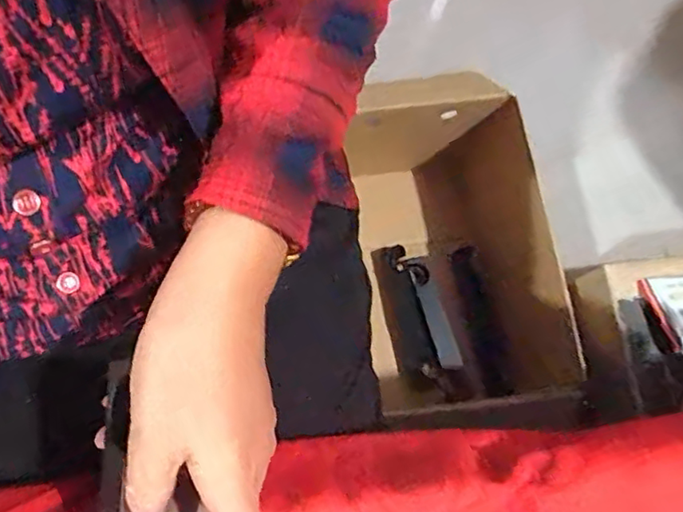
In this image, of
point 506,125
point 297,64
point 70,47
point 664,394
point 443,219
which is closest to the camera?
point 70,47

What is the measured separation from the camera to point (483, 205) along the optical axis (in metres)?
0.84

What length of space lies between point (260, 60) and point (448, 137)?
2.014ft

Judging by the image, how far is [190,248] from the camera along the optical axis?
0.26m

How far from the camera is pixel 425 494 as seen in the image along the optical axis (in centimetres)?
32.0

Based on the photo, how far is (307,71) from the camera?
0.28 m

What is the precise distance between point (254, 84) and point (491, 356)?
24.54 inches

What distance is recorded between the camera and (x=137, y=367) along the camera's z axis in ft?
0.81

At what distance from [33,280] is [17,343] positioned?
0.146 ft

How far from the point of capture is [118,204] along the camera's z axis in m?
0.29

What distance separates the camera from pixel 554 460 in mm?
347

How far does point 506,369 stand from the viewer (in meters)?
0.81

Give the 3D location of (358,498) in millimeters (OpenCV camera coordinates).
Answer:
(7, 123, 310)

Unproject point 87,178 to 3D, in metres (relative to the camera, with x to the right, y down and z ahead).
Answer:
(-0.119, -0.036, 0.271)

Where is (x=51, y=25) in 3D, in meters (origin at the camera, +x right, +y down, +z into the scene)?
(-0.103, -0.082, 0.206)

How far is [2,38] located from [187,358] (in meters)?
0.14

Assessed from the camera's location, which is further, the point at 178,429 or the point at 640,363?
the point at 640,363

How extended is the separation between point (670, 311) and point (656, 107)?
2.856 feet

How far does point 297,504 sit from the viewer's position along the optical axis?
306mm

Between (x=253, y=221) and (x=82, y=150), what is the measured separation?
3.49 inches

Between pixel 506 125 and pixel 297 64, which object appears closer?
pixel 297 64

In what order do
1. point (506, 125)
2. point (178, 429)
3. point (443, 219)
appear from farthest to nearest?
1. point (443, 219)
2. point (506, 125)
3. point (178, 429)

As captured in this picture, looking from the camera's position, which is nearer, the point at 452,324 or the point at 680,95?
the point at 452,324
